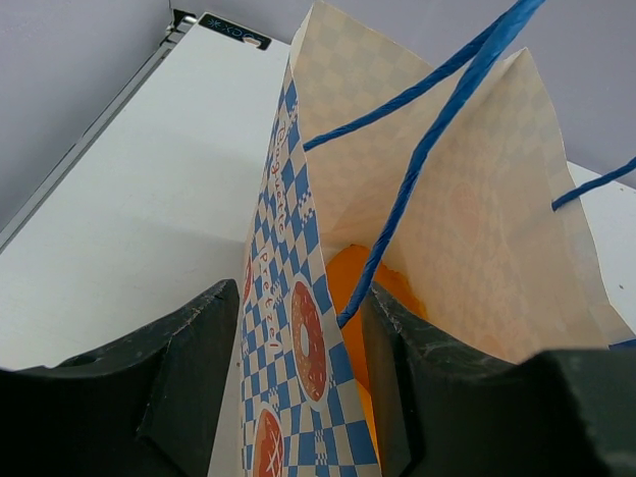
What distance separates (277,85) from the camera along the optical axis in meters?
0.581

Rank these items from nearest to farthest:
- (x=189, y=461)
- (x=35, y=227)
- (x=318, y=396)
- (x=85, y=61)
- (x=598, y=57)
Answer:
(x=189, y=461)
(x=318, y=396)
(x=35, y=227)
(x=85, y=61)
(x=598, y=57)

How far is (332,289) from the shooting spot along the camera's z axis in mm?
407

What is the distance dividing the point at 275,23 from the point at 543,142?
0.523 metres

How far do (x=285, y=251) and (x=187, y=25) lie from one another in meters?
0.593

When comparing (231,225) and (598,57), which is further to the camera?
(598,57)

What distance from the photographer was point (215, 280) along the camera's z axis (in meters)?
0.405

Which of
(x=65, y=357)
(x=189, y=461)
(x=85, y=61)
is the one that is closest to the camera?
(x=189, y=461)

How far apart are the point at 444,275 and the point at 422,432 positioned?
27.4cm

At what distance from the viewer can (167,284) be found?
39.1 cm

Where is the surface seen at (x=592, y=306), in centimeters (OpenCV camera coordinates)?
(11.9, 2.9, 17.3)

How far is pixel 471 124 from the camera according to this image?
0.283 metres

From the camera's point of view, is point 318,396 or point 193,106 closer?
point 318,396

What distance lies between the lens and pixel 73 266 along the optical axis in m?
0.376

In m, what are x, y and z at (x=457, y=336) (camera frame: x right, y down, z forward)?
(0.107, 0.076, 0.308)

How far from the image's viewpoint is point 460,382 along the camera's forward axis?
5.0 centimetres

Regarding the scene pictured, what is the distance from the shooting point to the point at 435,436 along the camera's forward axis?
0.061 meters

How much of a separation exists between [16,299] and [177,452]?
1.172 ft

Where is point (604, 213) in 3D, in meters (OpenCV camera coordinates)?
(0.451, -0.039, 0.630)

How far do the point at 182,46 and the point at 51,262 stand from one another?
0.364 m

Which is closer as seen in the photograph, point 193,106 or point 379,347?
point 379,347

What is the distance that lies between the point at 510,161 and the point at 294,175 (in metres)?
0.154

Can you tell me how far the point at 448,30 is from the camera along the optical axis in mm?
565
